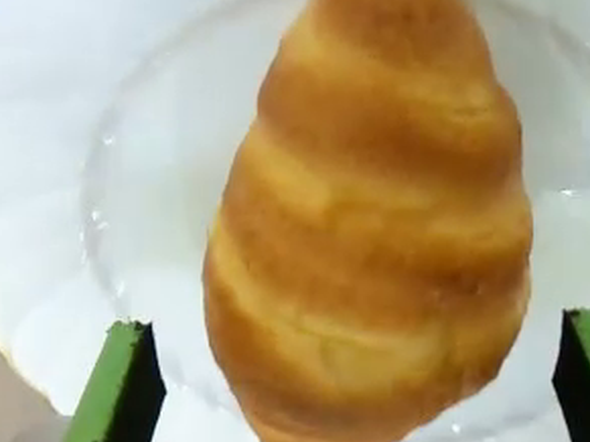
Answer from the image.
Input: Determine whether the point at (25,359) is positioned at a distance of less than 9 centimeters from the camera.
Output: No.
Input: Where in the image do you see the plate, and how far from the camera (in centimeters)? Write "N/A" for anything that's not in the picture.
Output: (41,100), 16 centimeters
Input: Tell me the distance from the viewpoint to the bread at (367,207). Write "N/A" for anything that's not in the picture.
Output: 12 centimeters.
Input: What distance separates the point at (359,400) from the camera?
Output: 14 centimeters.
